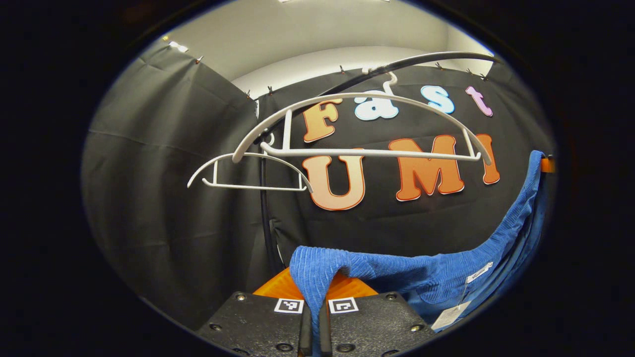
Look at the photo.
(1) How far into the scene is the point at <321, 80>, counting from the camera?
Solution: 87.1 cm
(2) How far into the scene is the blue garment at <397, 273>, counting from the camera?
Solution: 11.3 cm
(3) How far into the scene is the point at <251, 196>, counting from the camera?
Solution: 86.8 cm
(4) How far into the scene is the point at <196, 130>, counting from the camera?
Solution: 54.3 cm
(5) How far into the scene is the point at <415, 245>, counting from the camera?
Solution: 57.6 cm
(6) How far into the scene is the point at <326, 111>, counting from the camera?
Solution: 80.7 cm
